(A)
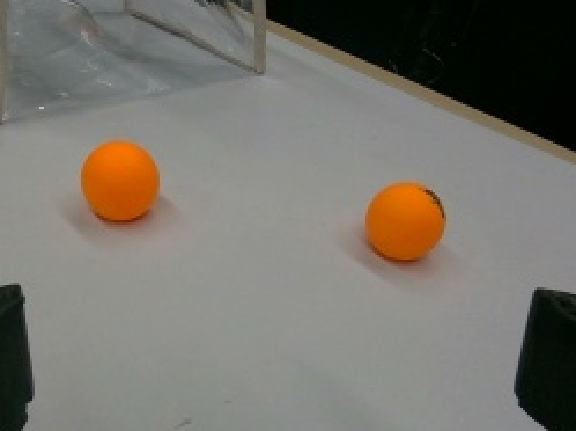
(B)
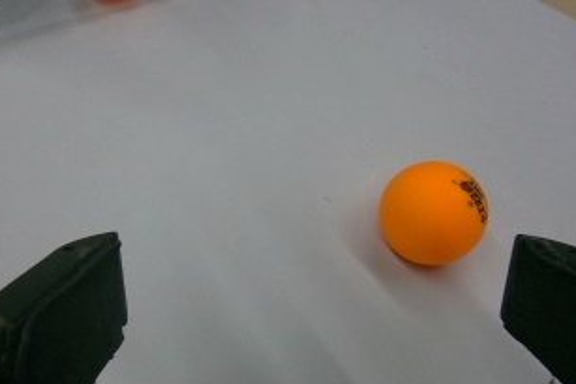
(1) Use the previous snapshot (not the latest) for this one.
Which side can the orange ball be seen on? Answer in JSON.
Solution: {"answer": "left"}
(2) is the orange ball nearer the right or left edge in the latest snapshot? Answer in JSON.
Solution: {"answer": "right"}
